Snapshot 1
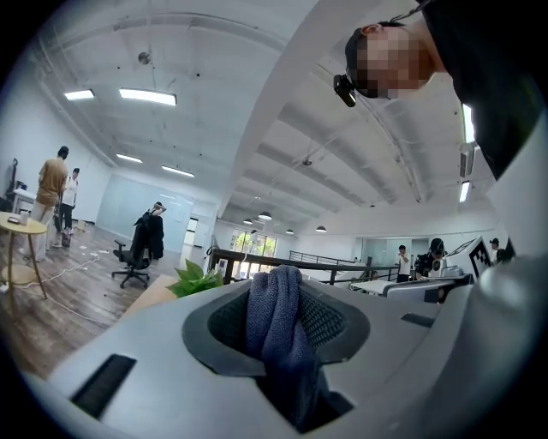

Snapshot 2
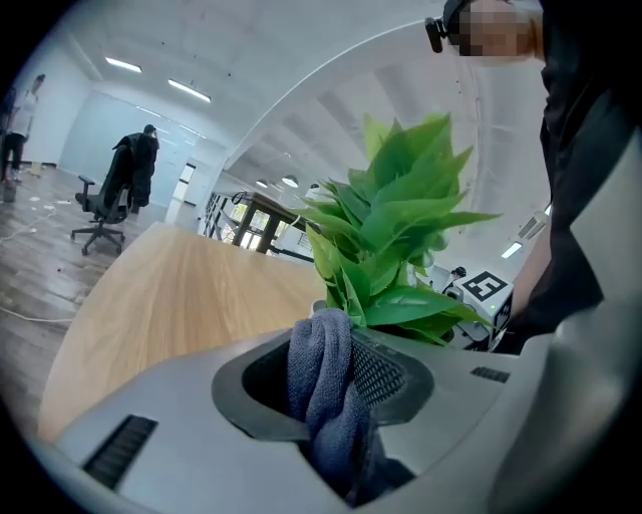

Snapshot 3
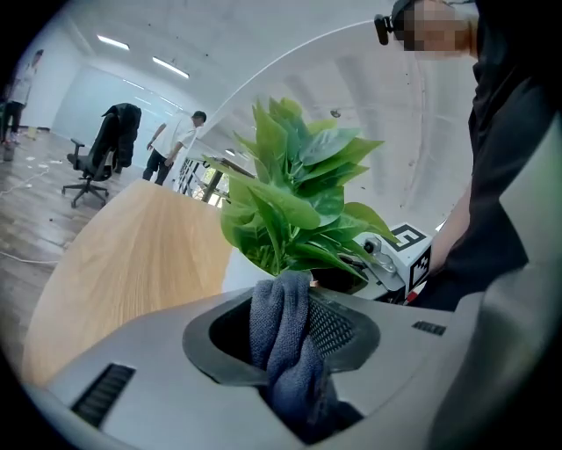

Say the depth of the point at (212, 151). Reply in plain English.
18.7 feet or so.
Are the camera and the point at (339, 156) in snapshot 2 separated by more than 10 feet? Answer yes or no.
yes
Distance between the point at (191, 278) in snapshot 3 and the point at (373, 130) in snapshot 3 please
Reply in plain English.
Roughly 13.2 feet in a straight line.
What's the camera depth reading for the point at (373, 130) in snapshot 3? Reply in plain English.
That's 7.8 feet.
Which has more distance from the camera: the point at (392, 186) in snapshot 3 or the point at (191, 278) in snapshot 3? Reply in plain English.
the point at (392, 186) in snapshot 3
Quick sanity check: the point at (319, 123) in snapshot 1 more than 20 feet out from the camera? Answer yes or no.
no
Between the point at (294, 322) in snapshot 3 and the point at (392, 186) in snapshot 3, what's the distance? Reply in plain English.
My estimate is 18.9 feet.
